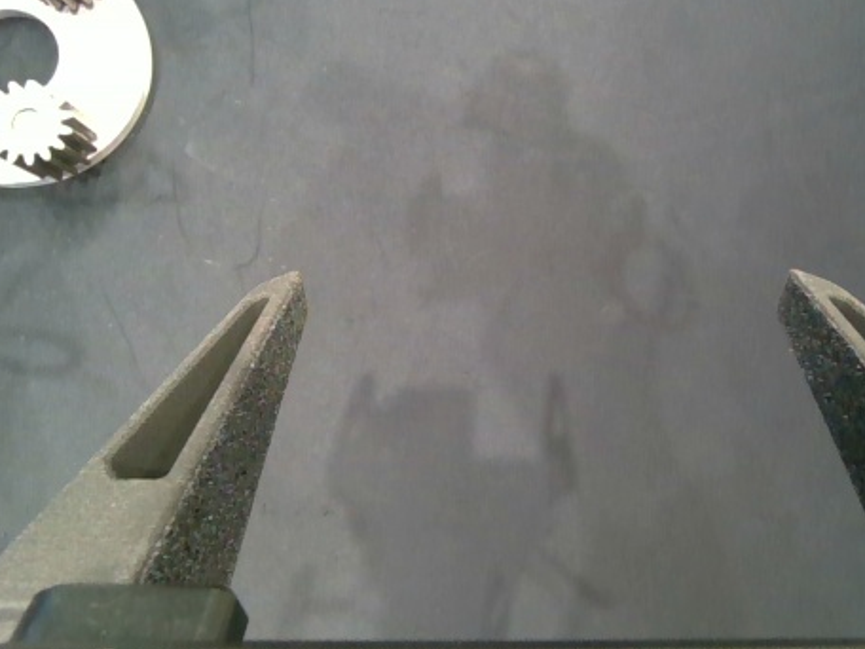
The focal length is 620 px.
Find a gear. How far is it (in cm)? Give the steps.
Position in the image: (46, 141)
Opposite edges: (16, 165), (59, 101)
Size in pixels = √((59 − 16)² + (165 − 101)²) = 77 px
Actual size ≈ 3.8 cm
Depth = focal length × actual size / size in pixels = 620 × 3.8 / 77 = 30.6 cm
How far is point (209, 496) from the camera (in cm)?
8.1
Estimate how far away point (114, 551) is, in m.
0.066
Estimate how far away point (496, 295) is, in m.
0.350
